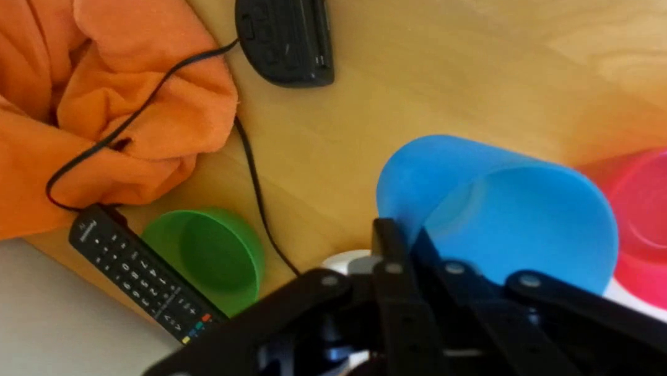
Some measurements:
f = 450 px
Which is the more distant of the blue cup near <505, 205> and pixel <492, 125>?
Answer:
pixel <492, 125>
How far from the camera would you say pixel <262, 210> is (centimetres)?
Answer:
42.2 centimeters
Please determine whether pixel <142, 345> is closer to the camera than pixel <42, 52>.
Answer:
no
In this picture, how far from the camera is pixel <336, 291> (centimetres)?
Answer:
11.5 centimeters
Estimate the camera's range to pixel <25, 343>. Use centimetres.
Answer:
42.7 centimeters
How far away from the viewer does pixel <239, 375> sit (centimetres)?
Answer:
8.6 centimeters
